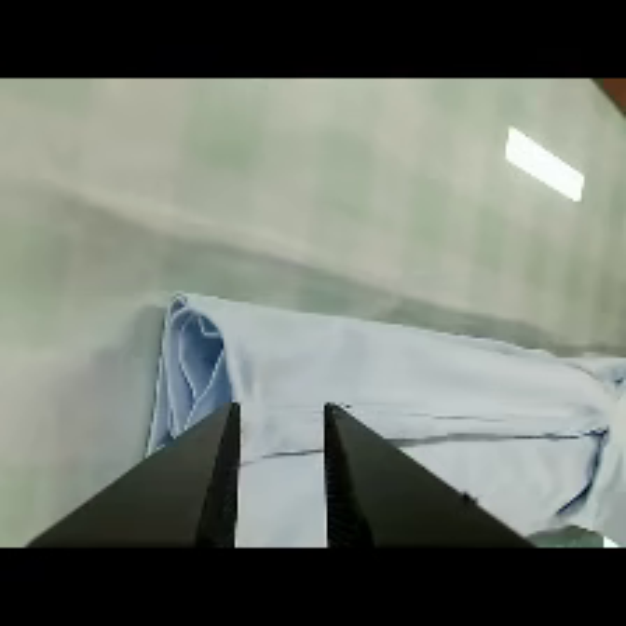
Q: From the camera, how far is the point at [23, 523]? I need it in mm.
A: Around 229mm.
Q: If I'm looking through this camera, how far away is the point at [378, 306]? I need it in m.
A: It's about 0.360m away.
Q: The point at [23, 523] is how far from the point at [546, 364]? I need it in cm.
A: My estimate is 37.9cm.
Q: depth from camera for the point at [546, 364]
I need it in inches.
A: 19.2in.
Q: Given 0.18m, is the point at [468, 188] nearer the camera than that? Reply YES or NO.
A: NO
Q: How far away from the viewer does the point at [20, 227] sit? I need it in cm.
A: Somewhere near 21.6cm.
